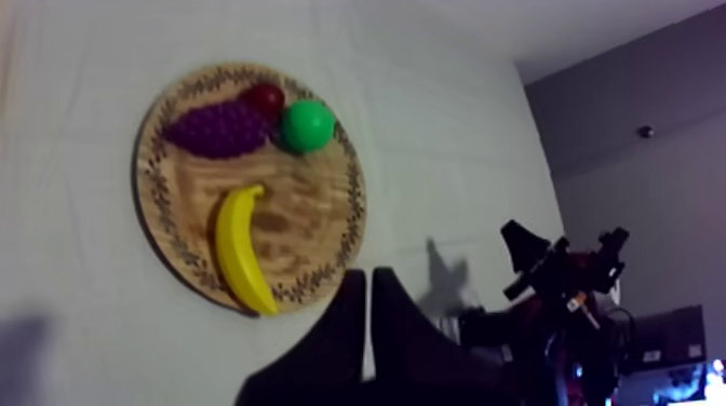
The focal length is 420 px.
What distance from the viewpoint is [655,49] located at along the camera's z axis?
1220mm

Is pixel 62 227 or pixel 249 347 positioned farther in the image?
pixel 249 347

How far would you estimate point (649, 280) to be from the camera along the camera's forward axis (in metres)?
1.276

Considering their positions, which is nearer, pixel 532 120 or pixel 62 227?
pixel 62 227

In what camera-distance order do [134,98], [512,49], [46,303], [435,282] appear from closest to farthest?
[46,303] → [134,98] → [435,282] → [512,49]

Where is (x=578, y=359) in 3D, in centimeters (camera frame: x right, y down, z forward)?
(33.1, 23.5, 54.8)

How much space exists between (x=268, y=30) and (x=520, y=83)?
995 mm

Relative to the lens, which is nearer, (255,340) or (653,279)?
(255,340)

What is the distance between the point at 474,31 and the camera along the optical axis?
1082 mm

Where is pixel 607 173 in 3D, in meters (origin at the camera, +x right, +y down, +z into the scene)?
(0.933, -0.125, 1.393)

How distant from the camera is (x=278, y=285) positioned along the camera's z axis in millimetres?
476

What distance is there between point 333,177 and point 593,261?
1.281 feet

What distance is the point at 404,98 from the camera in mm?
793

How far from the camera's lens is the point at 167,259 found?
395mm

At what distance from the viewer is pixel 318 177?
1.864 ft

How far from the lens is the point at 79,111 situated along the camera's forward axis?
1.229 ft

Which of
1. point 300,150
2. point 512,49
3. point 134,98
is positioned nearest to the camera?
point 134,98

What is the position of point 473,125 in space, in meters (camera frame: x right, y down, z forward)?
(0.262, -0.190, 0.954)

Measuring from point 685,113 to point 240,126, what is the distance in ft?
4.957

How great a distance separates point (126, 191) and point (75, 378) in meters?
0.203

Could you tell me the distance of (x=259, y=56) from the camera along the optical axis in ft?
1.891

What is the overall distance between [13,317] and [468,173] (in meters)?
0.825

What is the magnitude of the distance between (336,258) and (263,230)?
10.7 centimetres
